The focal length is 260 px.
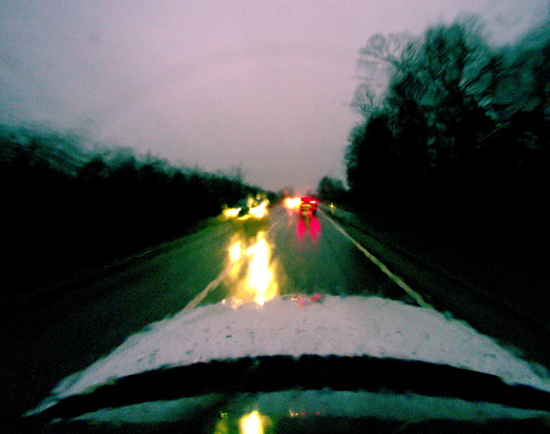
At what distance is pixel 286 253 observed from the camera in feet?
23.1

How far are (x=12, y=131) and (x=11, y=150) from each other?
14.4m

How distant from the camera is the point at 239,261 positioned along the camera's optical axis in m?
6.57

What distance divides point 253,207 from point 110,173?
7399mm

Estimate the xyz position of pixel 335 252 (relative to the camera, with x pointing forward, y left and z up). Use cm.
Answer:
(721, -170, -97)

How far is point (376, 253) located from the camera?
692cm

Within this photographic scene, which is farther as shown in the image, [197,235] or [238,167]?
[238,167]

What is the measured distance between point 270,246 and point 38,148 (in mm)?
23059

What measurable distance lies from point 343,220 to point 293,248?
11.3m

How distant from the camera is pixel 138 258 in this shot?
27.5 feet

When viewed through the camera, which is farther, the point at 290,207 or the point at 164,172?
the point at 290,207

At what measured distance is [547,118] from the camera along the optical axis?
35.0 ft

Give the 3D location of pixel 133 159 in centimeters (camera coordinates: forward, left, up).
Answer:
(2793, 1427, 584)

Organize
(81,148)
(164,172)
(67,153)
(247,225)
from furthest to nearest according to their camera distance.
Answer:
(81,148) → (67,153) → (164,172) → (247,225)

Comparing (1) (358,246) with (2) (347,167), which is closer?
(1) (358,246)

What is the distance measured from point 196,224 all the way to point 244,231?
843 cm

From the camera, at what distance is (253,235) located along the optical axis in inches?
627

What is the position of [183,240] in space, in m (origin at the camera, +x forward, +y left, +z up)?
(11.15, 3.66, -0.93)

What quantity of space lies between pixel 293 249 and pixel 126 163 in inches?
1049

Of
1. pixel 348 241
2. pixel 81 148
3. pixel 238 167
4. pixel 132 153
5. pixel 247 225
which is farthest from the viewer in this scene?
pixel 238 167

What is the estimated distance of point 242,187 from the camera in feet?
125

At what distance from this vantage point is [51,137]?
21280 millimetres

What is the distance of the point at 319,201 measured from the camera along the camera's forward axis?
2149cm
